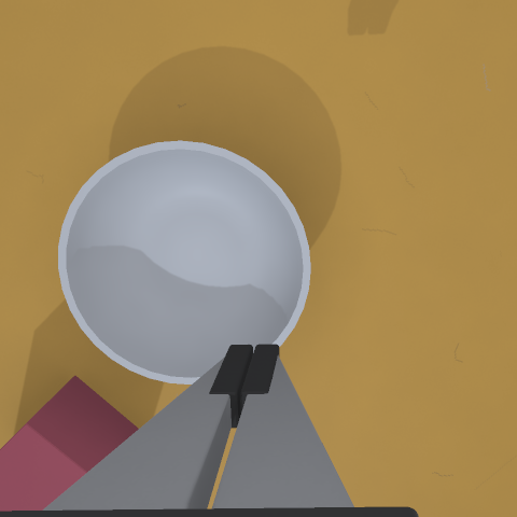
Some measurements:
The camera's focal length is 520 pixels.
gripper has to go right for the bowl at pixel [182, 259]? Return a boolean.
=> false
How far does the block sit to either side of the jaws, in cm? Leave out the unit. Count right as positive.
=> -8.3
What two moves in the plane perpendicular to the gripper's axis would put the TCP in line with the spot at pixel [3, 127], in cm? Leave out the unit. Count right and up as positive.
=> -11.2, 6.6
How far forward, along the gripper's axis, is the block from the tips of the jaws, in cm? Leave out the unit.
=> 3.6
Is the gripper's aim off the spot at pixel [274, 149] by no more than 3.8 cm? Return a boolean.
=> false
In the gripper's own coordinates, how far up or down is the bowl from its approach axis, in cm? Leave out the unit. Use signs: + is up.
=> 1.1
